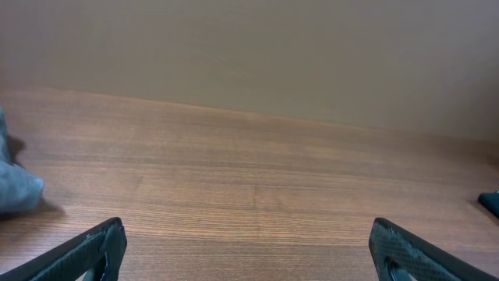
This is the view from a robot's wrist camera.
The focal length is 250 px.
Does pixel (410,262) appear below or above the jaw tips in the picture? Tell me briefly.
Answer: In the picture, pixel (410,262) is below the jaw tips.
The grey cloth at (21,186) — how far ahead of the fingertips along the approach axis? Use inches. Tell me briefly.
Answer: Roughly 5.3 inches.
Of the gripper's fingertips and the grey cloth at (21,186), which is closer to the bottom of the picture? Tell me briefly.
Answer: The gripper's fingertips are closer to the bottom edge than the grey cloth at (21,186).
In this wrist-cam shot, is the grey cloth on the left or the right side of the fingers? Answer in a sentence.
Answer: The answer is left.
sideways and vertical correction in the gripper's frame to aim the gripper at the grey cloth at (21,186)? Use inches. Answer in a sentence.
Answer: Shift 9.0 inches to the left and 3.1 inches down.
